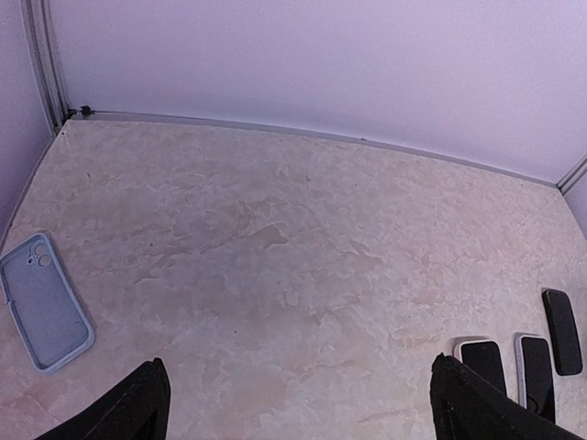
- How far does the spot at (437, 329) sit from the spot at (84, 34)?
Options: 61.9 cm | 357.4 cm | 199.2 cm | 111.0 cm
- 61.9 cm
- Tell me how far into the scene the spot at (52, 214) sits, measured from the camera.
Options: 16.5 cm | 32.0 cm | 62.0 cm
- 32.0 cm
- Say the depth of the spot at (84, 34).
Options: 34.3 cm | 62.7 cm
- 34.3 cm
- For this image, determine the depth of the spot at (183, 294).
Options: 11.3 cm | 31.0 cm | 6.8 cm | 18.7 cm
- 31.0 cm
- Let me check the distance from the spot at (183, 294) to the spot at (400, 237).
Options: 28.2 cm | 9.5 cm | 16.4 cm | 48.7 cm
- 28.2 cm
